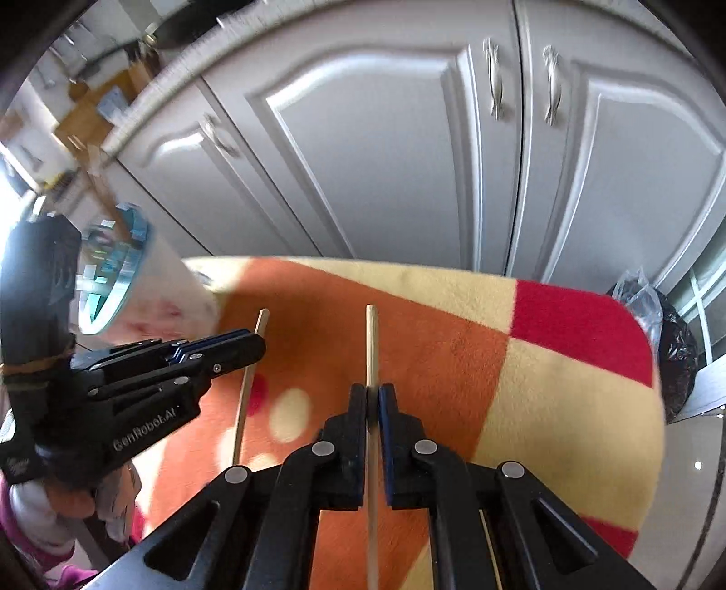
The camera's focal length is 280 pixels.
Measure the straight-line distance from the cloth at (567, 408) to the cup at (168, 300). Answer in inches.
about 12.1 inches
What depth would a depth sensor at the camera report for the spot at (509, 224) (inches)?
about 16.5 inches
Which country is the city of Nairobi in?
Kenya
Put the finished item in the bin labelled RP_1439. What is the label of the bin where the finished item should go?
RP_1439
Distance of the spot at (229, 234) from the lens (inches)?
about 27.7 inches
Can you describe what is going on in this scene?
Two black grippers are working over a surface with a colourful orange, yellow and red covering in a kitchen. Thin light-coloured sticks can be seen by the grippers, and a white container with a blue-green inside is on the left. Pale cabinets with metal handles line the background.
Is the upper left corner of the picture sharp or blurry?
It is blurry, with the things on the counter there out of focus.
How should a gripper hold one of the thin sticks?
Close the jaws gently around the middle of the stick so that it doesn't snap or slip.
